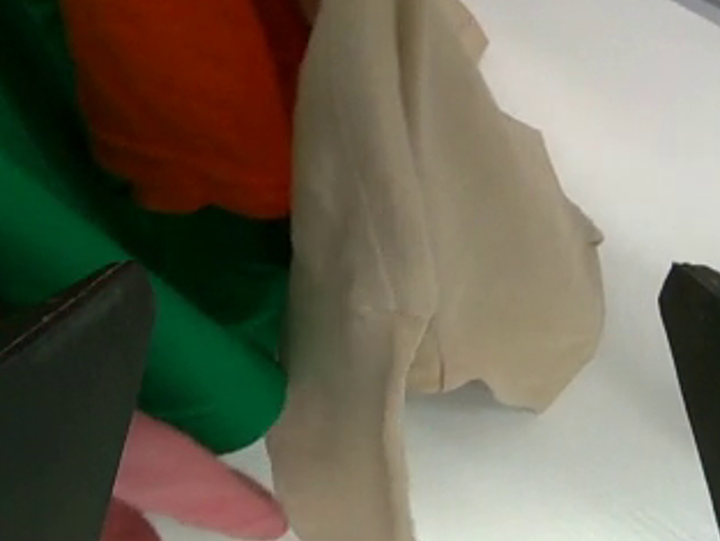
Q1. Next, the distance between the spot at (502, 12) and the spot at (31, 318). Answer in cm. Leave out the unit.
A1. 54.9

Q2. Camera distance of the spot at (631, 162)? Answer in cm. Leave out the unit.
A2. 56.3

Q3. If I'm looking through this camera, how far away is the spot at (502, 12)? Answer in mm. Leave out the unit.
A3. 616

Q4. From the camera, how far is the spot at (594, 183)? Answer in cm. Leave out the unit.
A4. 55.8

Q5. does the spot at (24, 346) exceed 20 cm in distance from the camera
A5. No

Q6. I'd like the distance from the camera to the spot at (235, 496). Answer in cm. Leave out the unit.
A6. 24.6

